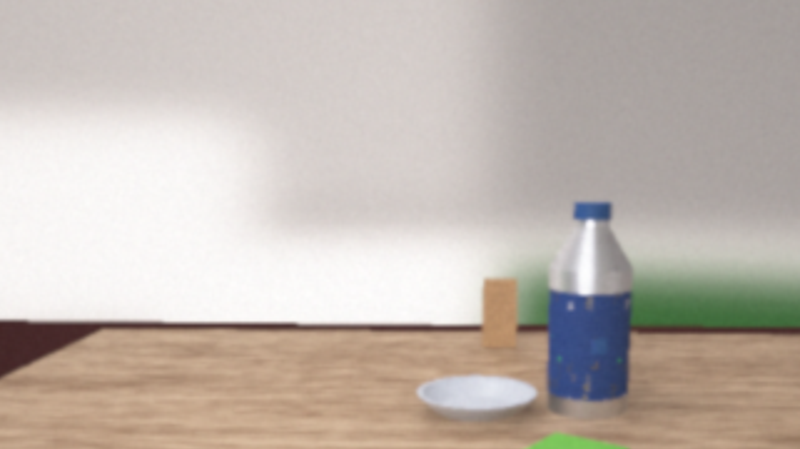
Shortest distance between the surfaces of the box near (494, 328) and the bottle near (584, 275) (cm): 19 cm
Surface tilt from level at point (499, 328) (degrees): 90 deg
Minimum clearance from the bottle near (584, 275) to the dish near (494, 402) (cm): 1 cm
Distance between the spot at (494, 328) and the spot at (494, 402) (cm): 21 cm
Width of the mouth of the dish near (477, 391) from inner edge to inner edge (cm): 9 cm
